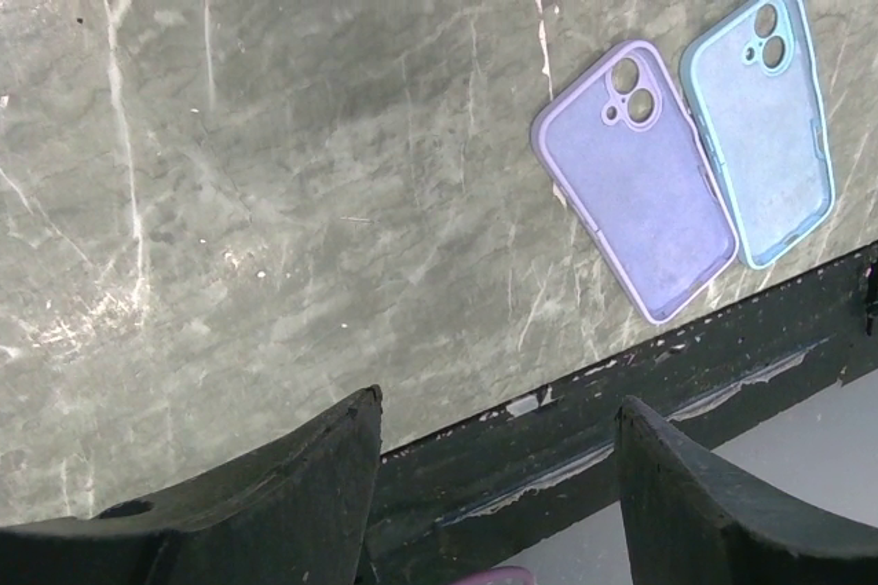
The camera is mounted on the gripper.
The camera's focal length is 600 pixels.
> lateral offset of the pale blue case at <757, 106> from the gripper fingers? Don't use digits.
right by fourteen centimetres
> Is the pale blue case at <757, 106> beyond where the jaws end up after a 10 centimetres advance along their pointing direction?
yes
